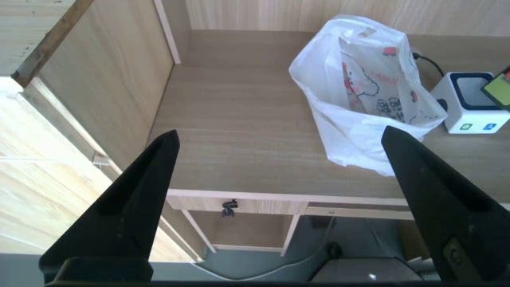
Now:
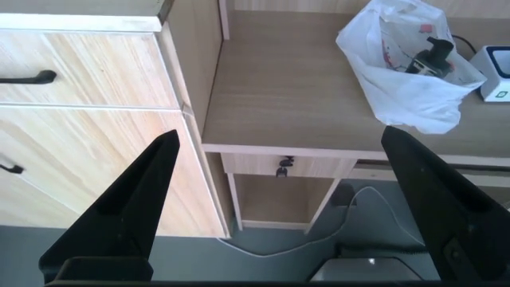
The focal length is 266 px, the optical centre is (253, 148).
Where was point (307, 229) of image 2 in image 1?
[282, 252]
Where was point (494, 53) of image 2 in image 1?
[458, 80]
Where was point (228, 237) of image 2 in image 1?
[199, 260]
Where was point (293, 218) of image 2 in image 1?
[266, 242]
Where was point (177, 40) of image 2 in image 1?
[67, 91]
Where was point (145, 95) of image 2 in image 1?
[43, 148]
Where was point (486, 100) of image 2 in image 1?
[450, 132]
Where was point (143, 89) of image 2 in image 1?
[39, 143]
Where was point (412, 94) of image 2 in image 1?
[362, 133]
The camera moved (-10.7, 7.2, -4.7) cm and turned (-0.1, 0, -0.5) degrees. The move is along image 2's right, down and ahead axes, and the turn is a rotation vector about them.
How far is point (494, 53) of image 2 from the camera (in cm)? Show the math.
Same point in image 1: (458, 80)
Lens distortion: small
Corrected for the turn = (458, 80) rotated by (0.1, 0, 0.5) degrees = (459, 81)
Disparity in x = 459 - 494 = -35 px
Pixels from centre = 459 - 253 = 206 px
Depth = (focal length × move right - pixels from centre × move ahead) / disparity = (266 × (-10.7) - 206 × (-4.7)) / (-35) = (-2846.2 - (-968.2)) / (-35) = -1878 / (-35) = 53.7 cm
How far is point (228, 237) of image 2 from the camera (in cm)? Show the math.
Same point in image 1: (199, 260)
Lens distortion: small
Corrected for the turn = (199, 260) rotated by (0.1, 0, 0.5) degrees = (198, 259)
Disparity in x = 198 - 228 = -30 px
Pixels from centre = 198 - 253 = -55 px
Depth = (focal length × move right - pixels from centre × move ahead) / disparity = (266 × (-10.7) - (-55) × (-4.7)) / (-30) = (-2846.2 - 258.5) / (-30) = -3104.7 / (-30) = 103.5 cm
